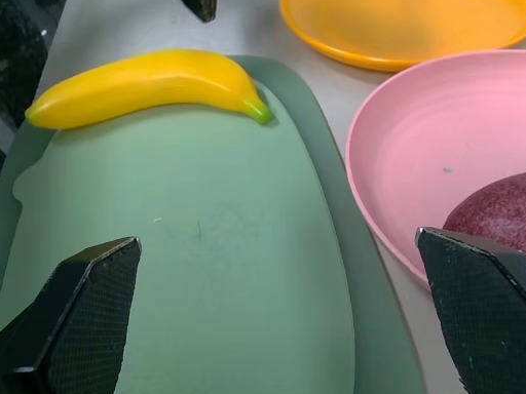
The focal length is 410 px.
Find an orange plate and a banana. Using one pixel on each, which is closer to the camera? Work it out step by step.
Orange plate: pixel (374, 24), depth ≈ 33.6 cm
Banana: pixel (107, 91), depth ≈ 27.1 cm
Depths: 27.1 < 33.6
Answer: banana
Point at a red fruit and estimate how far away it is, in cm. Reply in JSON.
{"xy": [523, 211], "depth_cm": 15.7}
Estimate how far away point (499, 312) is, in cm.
7.0
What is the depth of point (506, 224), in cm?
15.8
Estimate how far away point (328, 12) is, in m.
0.351
